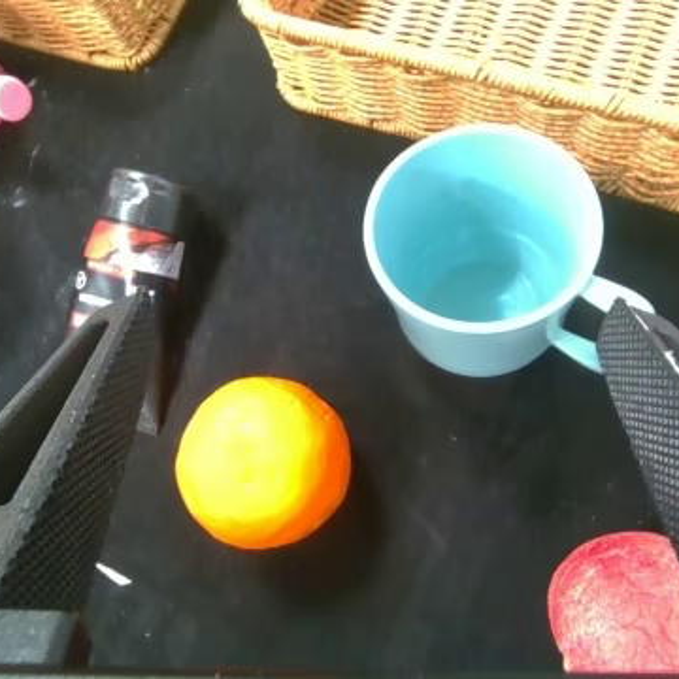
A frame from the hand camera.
Prompt: Which of the fruit at (263, 455) or the mug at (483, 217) would come nearer the other if slid rightward in the camera's view?
[1] the mug [2] the fruit
Response: [2]

Prompt: Once the picture is given a quarter turn to the right, is the fruit at (263, 455) positioned higher or lower than the mug?
[1] lower [2] higher
Response: [2]

